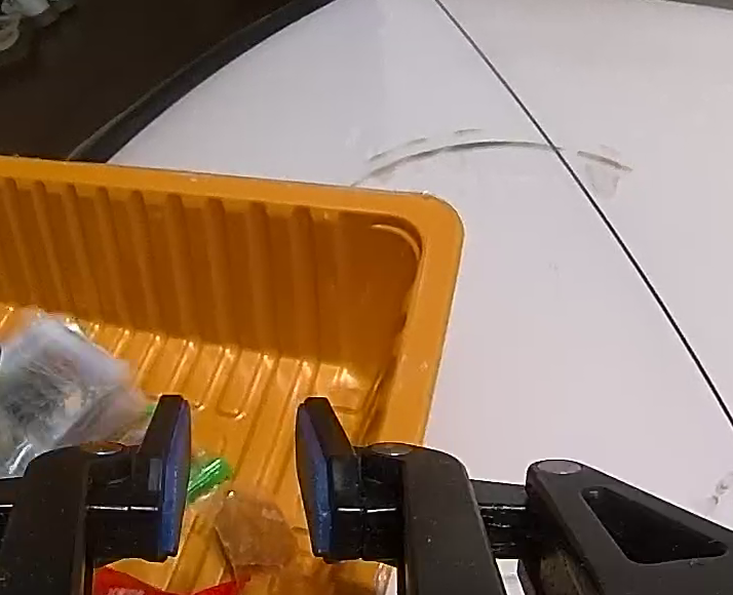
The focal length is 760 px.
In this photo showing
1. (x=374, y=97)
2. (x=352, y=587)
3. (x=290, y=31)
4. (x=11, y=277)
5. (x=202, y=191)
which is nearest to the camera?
(x=352, y=587)

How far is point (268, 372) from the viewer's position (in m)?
0.287

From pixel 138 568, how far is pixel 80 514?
178 mm

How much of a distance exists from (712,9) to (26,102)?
1.726 meters

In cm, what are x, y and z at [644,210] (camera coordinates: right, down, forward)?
(12.7, -3.7, 33.0)

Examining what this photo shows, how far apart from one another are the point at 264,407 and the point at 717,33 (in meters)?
0.357

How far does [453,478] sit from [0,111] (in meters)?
1.944

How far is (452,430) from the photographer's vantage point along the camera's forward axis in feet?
0.883

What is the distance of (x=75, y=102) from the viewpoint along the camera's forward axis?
172.0 cm

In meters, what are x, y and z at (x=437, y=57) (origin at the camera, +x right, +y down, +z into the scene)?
(0.043, -0.134, 0.418)

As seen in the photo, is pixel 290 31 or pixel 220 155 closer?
pixel 220 155

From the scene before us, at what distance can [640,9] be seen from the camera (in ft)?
1.447

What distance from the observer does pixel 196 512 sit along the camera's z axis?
0.818 ft

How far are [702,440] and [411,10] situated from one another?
1.033 feet

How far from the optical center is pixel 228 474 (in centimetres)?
25.6

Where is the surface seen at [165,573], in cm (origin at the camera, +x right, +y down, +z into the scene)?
(-6.3, 9.2, 23.4)

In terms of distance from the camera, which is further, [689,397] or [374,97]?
[374,97]

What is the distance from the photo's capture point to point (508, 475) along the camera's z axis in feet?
0.841

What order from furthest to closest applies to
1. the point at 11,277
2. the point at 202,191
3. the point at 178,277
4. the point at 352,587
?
the point at 11,277, the point at 178,277, the point at 202,191, the point at 352,587

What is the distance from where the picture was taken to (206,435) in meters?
0.270

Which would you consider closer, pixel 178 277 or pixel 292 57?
pixel 178 277

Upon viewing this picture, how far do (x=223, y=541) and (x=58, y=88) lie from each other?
1.799 metres

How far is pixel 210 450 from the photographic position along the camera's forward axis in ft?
0.861
